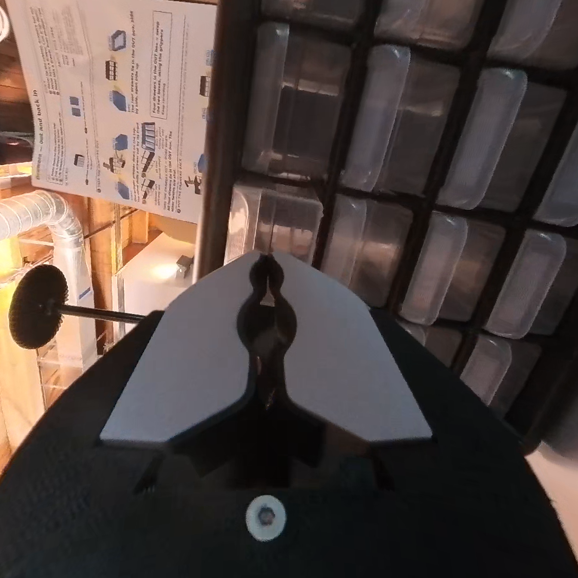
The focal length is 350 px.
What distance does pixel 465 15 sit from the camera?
0.137 m

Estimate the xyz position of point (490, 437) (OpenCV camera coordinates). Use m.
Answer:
(0.037, 0.027, 0.067)

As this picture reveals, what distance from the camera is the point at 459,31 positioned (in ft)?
0.457

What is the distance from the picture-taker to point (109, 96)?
0.485 metres

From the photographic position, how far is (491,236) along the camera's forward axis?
17.5cm

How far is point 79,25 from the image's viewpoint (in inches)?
17.66

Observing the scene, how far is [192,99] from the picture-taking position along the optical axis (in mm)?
462

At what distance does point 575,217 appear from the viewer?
161mm

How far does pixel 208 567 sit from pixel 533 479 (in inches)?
2.10

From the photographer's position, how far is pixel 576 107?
151 mm

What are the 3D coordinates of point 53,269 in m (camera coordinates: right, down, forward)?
(-1.180, -0.101, 1.642)

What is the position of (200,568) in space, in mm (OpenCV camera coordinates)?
(-12, 36, 45)

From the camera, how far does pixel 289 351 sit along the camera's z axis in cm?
8.3

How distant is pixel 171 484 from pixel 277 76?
0.138 metres
